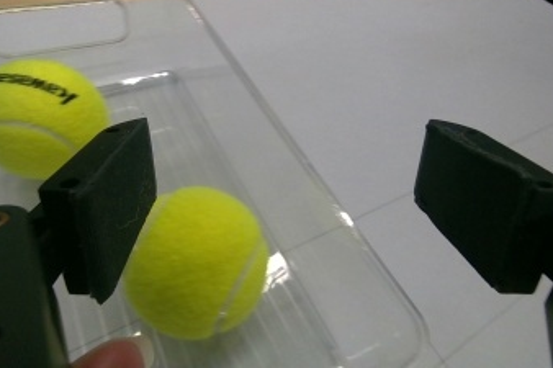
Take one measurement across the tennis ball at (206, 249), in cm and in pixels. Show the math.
Real size ~ 6.2 cm
Edges: (169, 334), (230, 196)
Size in pixels = sqrt((230 - 169)**2 + (334 - 196)**2) = 151 px
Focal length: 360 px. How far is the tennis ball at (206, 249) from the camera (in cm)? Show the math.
Distance from the camera = focal length * real size / size in pixels = 360 * 6.2 / 151 = 14.8 cm
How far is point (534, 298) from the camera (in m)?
0.220
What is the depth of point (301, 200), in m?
0.231
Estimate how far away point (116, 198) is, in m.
0.082
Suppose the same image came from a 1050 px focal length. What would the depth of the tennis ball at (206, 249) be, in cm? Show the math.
Distance from the camera = focal length * real size / size in pixels = 1050 * 6.2 / 151 = 43.1 cm
